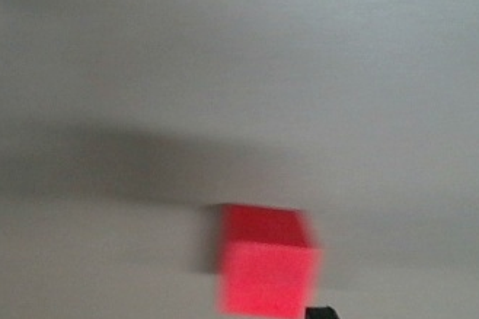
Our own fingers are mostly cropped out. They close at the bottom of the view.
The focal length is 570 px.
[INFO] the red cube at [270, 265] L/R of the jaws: right
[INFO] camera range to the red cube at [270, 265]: 22.5 cm
